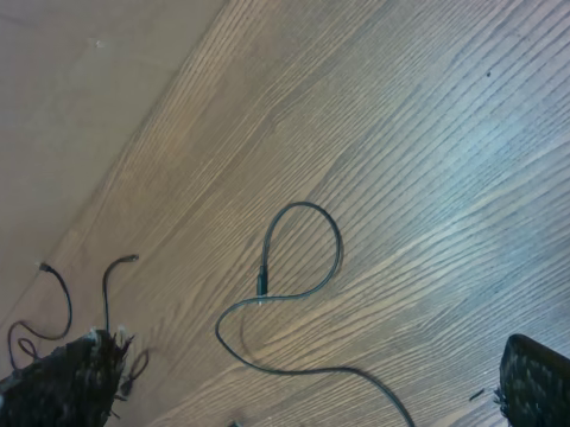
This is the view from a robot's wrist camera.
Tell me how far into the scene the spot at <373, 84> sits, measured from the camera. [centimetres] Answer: 39 cm.
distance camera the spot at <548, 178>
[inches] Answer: 12 in.
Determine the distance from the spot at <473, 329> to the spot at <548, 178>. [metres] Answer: 0.16 m.
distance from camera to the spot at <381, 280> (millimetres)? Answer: 406 mm.
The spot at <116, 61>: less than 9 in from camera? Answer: No.
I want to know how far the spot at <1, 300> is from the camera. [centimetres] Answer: 86 cm.
